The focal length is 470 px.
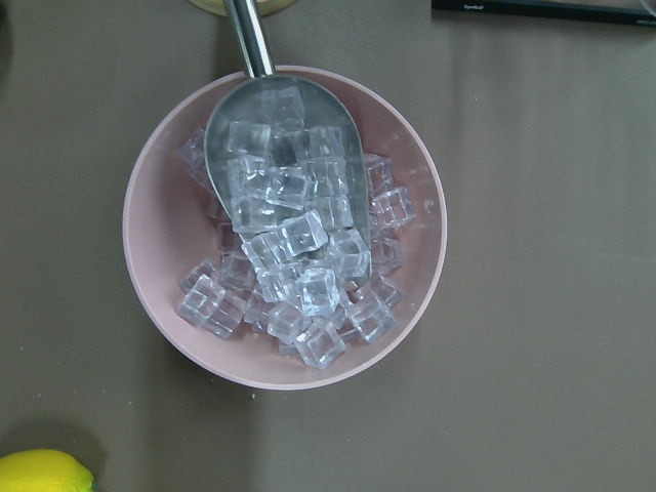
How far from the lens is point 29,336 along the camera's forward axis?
0.380m

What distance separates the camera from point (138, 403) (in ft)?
1.250

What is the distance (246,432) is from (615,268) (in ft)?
1.089

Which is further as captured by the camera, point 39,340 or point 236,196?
point 39,340

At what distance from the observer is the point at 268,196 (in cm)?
30.0

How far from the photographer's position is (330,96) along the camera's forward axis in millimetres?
296

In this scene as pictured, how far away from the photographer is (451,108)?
1.287 feet

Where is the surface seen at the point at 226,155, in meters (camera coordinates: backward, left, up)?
(-0.301, 0.065, 0.057)

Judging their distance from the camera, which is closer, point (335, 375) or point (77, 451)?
point (335, 375)

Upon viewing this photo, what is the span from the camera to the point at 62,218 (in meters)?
0.383

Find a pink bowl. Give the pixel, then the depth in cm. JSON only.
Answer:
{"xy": [154, 226], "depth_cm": 31.4}

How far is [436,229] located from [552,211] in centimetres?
14.4

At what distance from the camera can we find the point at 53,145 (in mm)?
385

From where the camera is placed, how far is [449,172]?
1.283 ft

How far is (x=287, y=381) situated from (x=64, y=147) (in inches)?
10.55

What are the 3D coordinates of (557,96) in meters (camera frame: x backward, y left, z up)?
(-0.394, -0.191, 0.123)

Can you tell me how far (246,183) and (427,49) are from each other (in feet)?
0.671
